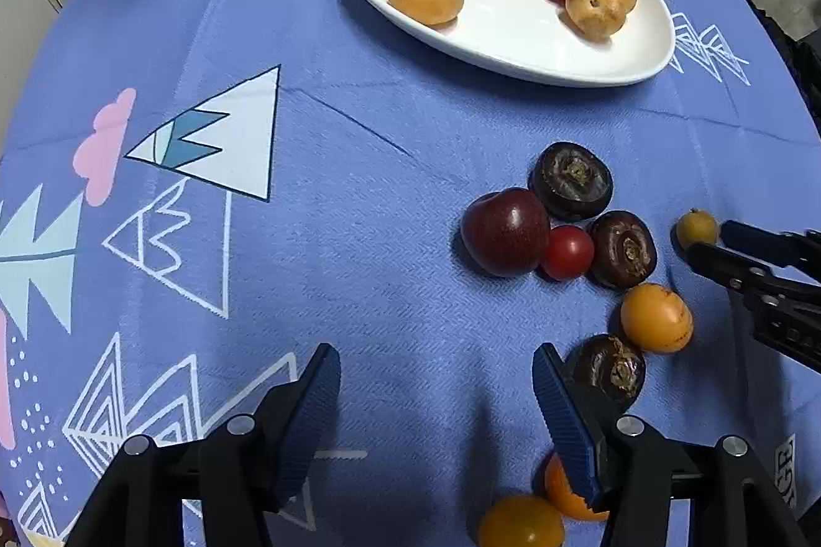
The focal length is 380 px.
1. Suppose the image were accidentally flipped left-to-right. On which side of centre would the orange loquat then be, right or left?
Left
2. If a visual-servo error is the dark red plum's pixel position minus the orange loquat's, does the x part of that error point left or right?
Left
